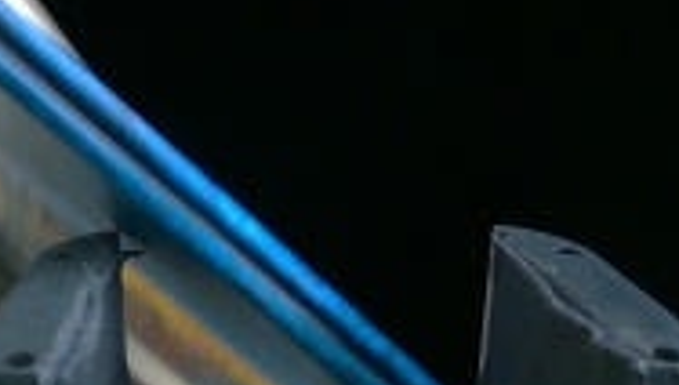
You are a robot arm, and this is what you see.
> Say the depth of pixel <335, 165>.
937 millimetres.
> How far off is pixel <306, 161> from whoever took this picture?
937 millimetres.
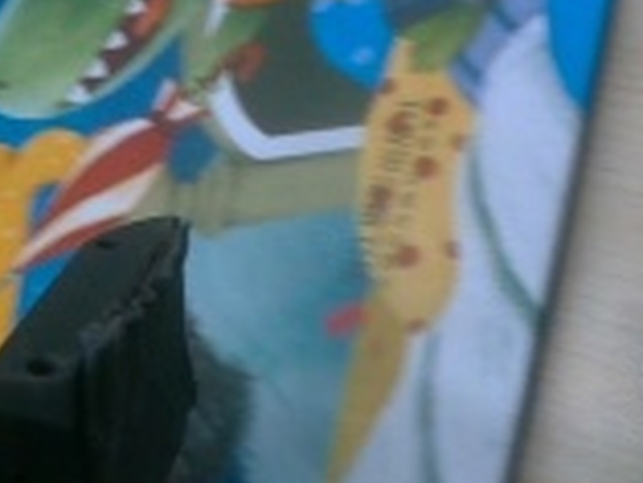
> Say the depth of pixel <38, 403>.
67 millimetres.
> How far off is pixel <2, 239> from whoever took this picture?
156 millimetres.
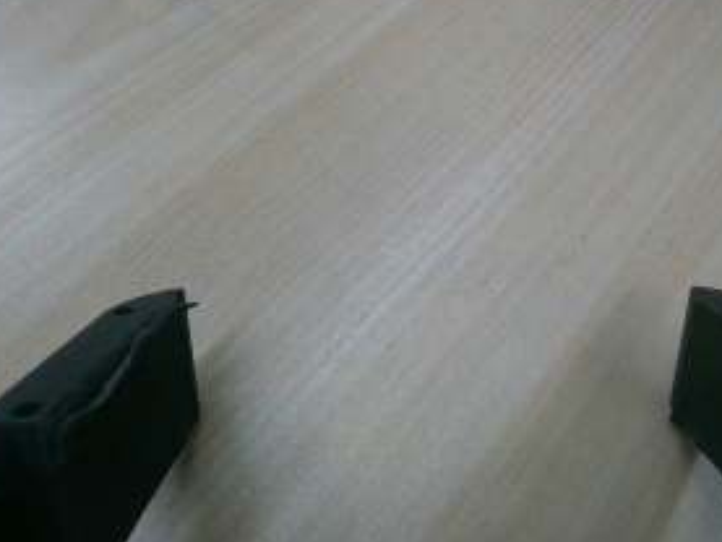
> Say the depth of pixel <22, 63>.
148 millimetres.
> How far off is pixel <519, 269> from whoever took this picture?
115 millimetres.
